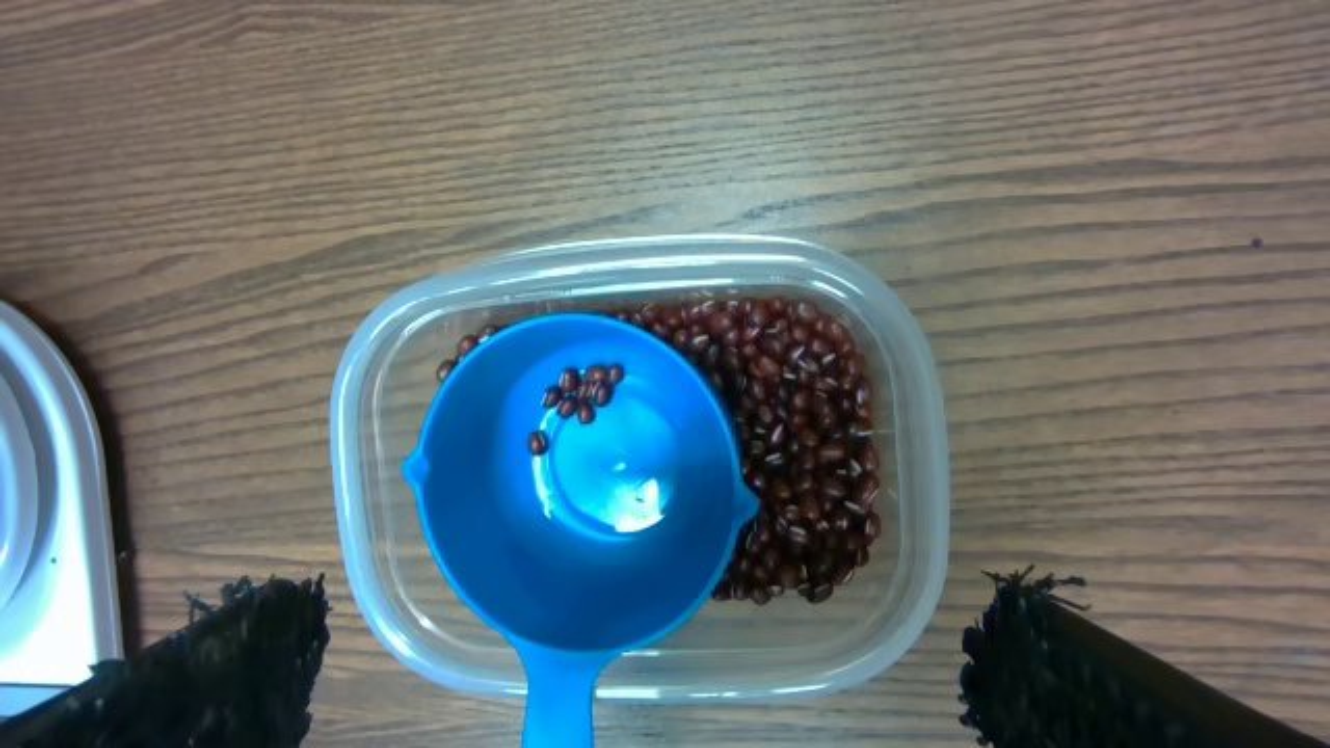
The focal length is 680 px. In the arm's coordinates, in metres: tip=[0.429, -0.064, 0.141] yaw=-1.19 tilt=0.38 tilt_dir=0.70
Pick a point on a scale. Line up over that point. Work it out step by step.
Scale: at (57, 551)
Going straight down, the gripper lands at: (702, 473)
Offset right in the image ≈ -0.249 m
Offset up in the image ≈ -0.048 m
Image right, in the arm's axes = (cos(yaw), sin(yaw)) = (cos(-1.19), sin(-1.19)) = (0.372, -0.928)
Image up, in the arm's axes = (-sin(yaw), cos(yaw)) = (0.928, 0.372)
Move = offset right * image right + offset up * image up = -0.249 * (0.372, -0.928) + (-0.048) * (0.928, 0.372) = (-0.137, 0.213) m
Goal = tip + move = (0.429, -0.064) + (-0.137, 0.213) = (0.292, 0.149) m
Length of the move = sqrt((-0.137)^2 + 0.213^2) = 0.253 m
Lined up before moving (within 0.02 m)? 0.253 >= 0.02, so no
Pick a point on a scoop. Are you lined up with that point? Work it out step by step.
Scoop: at (578, 532)
Going straight down, the gripper lands at: (702, 473)
Offset right in the image ≈ -0.041 m
Offset up in the image ≈ -0.027 m
Image right, in the arm's axes = (cos(yaw), sin(yaw)) = (cos(-1.19), sin(-1.19)) = (0.372, -0.928)
Image up, in the arm's axes = (-sin(yaw), cos(yaw)) = (0.928, 0.372)
Move = offset right * image right + offset up * image up = -0.041 * (0.372, -0.928) + (-0.027) * (0.928, 0.372) = (-0.040, 0.028) m
Goal = tip + move = (0.429, -0.064) + (-0.040, 0.028) = (0.389, -0.036) m
Length of the move = sqrt((-0.040)^2 + 0.028^2) = 0.049 m
Lined up (within 0.02 m)? 0.049 >= 0.02, so no
